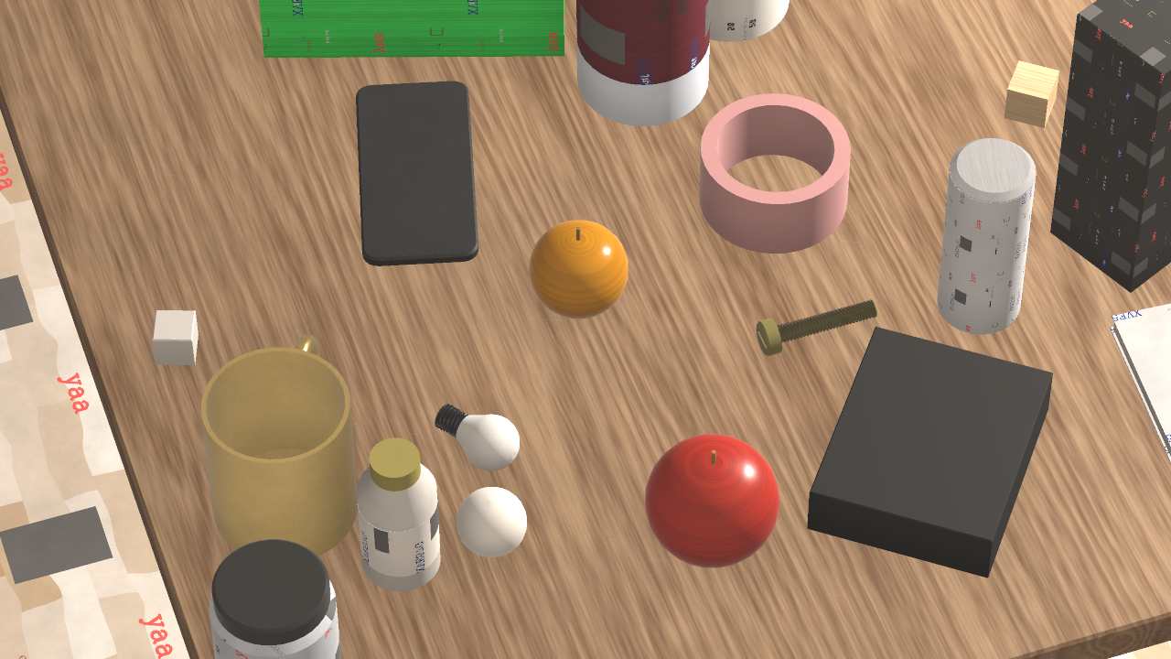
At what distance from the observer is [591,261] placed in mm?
2603

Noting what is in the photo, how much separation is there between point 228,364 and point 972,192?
465 mm

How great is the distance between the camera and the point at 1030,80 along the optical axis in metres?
2.738

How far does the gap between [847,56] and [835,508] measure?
16.00 inches

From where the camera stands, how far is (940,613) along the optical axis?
8.183ft

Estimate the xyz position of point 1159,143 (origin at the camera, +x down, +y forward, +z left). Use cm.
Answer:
(-11.5, 255.3, -35.3)

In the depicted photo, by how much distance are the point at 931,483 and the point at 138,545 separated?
0.971 m

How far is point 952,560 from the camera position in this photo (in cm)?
250.9

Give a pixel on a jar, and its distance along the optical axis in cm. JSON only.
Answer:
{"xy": [273, 604], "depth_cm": 233.9}

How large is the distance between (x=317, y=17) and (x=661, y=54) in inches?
9.36

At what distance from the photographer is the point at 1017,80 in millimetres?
2738

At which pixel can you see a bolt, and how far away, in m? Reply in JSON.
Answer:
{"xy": [811, 325], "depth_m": 2.620}

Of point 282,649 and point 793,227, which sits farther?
point 793,227

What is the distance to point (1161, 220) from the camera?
8.603 feet

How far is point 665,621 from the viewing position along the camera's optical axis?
8.174 ft

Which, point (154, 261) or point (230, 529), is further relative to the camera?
point (154, 261)

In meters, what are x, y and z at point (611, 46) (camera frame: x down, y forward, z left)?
(-0.184, 2.700, -0.017)

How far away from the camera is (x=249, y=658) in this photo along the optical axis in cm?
234.5
